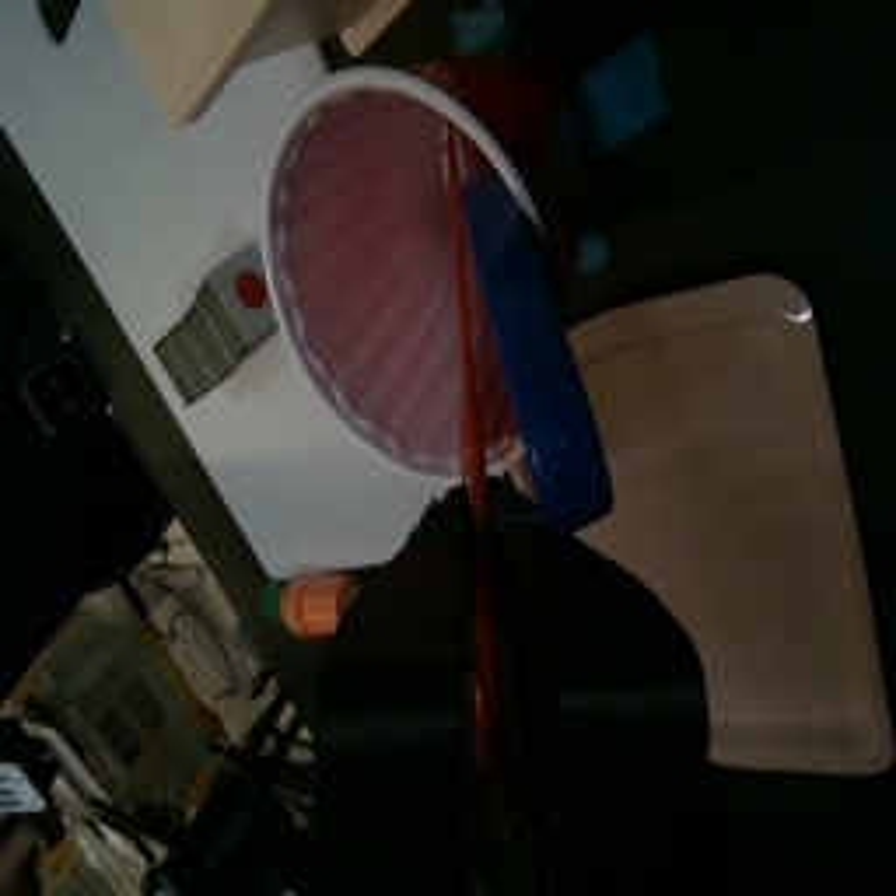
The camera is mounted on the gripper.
* **longest extent of the blue knife:** 76 mm
* **nearest to cam (the blue knife|the red cup):** The blue knife
* **width (the blue knife):** 14 mm
* **depth to the pink tray:** 264 mm
